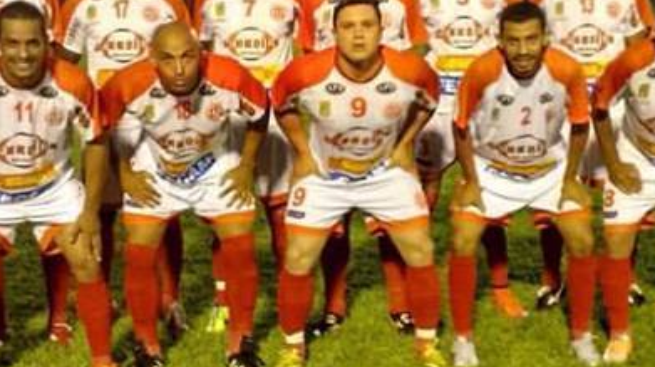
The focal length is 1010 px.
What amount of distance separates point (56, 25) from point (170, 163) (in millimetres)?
1332

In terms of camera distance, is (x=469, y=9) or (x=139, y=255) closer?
(x=139, y=255)

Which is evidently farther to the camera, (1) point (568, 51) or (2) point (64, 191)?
(1) point (568, 51)

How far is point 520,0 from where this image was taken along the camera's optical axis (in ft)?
16.4

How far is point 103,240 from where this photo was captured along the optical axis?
5777 millimetres

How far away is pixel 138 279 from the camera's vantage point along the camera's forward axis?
4962mm

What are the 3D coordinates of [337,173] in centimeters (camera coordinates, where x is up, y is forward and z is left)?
(5, 497, -5)

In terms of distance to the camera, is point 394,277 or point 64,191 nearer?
point 64,191

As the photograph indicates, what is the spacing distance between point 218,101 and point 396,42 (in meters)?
1.57

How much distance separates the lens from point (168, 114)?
4850 millimetres

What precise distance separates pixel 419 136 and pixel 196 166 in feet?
4.71

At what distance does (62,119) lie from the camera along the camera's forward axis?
15.4ft

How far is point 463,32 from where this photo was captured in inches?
231

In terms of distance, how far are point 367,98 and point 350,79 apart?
120 mm

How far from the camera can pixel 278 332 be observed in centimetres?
556

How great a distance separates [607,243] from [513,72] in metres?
0.97

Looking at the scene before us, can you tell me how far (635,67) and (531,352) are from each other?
1.49 m

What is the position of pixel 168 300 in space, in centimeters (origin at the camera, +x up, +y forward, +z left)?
(-65, 561, 88)

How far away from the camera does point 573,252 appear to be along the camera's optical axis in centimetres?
496

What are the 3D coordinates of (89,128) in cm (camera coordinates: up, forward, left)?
(26, 469, 110)

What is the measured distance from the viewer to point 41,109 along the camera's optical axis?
4638mm
